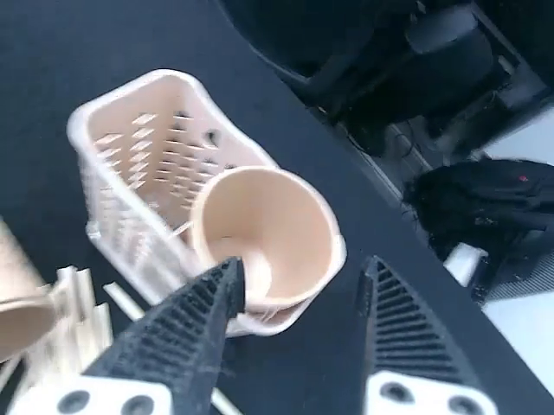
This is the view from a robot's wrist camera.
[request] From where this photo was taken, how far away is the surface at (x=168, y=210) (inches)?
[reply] 14 in.
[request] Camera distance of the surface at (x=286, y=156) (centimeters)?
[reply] 42 cm.
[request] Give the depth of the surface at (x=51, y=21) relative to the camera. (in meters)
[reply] 0.38 m.
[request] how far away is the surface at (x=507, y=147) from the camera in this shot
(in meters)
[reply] 1.12 m.
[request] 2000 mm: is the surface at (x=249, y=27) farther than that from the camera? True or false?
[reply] False.
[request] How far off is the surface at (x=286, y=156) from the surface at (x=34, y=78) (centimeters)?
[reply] 24 cm.
